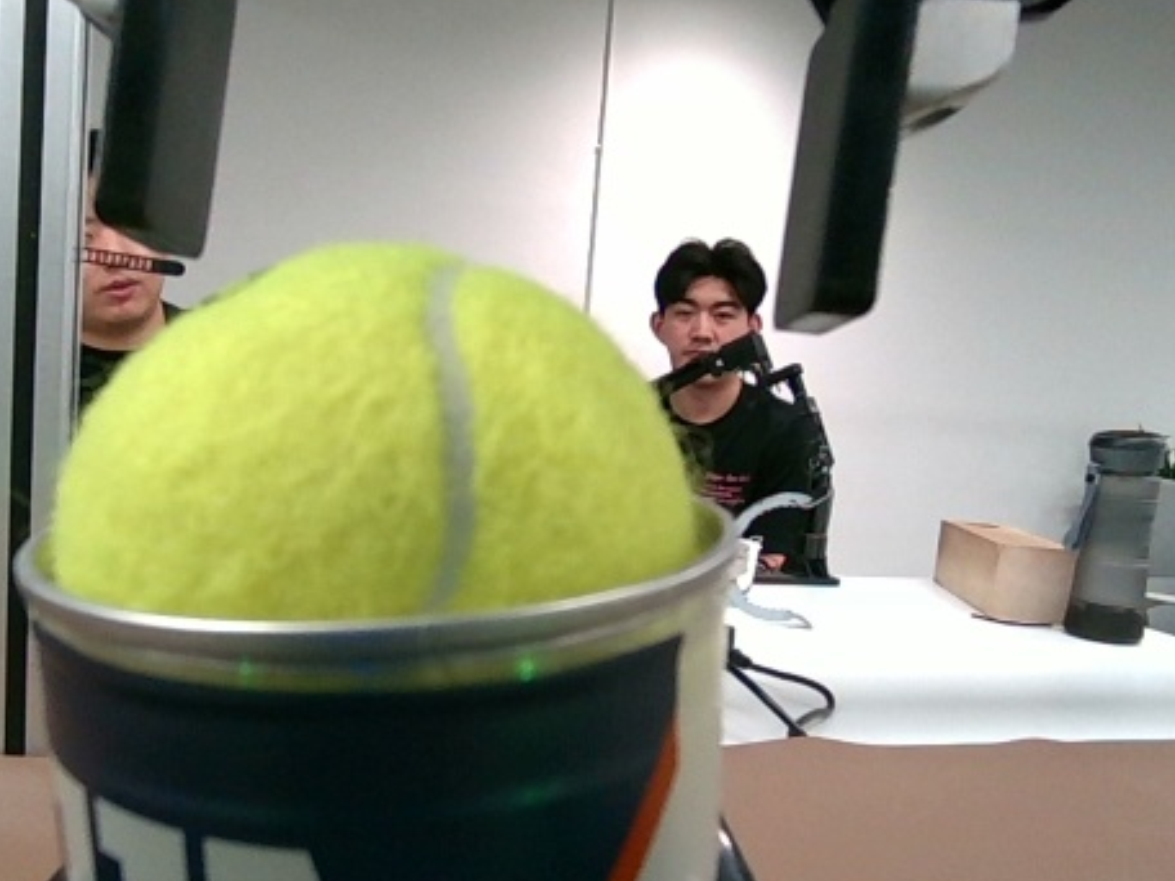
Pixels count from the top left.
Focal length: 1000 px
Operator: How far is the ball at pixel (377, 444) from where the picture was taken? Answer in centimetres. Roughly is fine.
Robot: 8 cm
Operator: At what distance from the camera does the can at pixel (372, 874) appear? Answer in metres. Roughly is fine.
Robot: 0.08 m
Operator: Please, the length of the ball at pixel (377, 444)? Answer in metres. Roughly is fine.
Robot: 0.06 m
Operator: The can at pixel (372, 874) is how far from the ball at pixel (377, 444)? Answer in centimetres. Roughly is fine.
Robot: 3 cm
